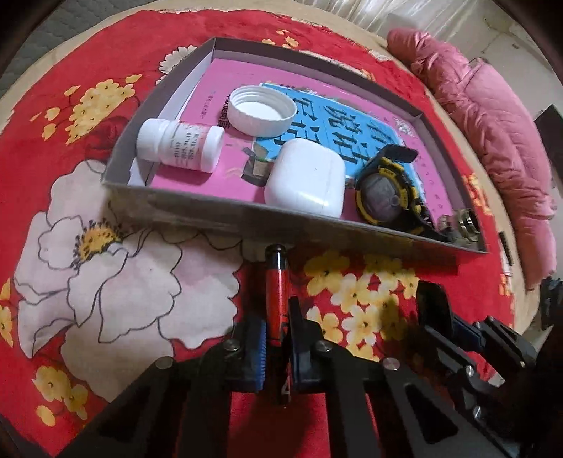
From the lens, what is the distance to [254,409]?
78 mm

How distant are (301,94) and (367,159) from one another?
0.316ft

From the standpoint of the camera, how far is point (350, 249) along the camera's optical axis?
13.3 centimetres

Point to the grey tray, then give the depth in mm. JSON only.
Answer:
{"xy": [196, 215], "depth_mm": 92}

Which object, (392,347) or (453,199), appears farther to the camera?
(453,199)

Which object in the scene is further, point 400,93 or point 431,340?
point 400,93

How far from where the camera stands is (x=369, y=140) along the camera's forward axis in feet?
0.629

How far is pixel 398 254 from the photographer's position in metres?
0.138

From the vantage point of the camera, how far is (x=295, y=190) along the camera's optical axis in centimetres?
10.9

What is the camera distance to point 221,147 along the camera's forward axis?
0.393 ft

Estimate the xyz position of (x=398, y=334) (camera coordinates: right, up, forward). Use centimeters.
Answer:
(8.4, -7.3, 12.5)

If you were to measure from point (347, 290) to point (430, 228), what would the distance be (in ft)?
0.234

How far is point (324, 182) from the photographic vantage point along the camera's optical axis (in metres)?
0.116

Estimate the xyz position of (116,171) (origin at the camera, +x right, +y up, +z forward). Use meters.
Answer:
(-0.077, 0.029, 0.078)

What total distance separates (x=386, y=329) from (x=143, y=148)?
0.185 m

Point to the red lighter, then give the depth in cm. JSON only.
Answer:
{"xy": [277, 293], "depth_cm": 9.7}

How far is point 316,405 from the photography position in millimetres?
88

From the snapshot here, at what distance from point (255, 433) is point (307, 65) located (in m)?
0.332

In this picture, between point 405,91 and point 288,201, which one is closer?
point 288,201
